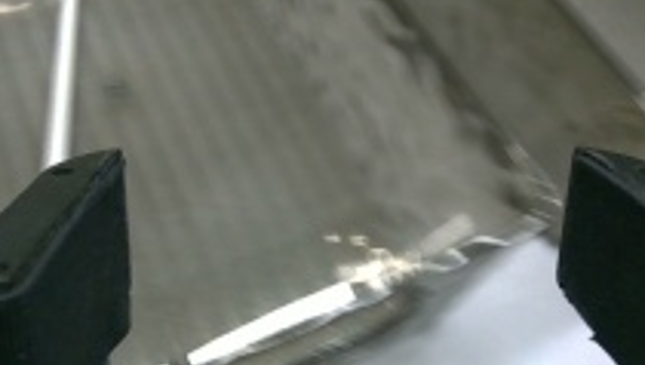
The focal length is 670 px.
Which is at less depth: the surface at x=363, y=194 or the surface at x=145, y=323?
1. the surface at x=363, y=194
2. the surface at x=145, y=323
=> 2. the surface at x=145, y=323
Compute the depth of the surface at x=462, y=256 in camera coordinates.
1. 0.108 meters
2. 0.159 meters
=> 2. 0.159 meters
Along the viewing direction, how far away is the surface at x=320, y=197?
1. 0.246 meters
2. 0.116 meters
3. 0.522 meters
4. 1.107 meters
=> 1. 0.246 meters
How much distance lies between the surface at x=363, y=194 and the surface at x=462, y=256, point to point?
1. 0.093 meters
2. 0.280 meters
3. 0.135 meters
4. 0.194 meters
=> 1. 0.093 meters
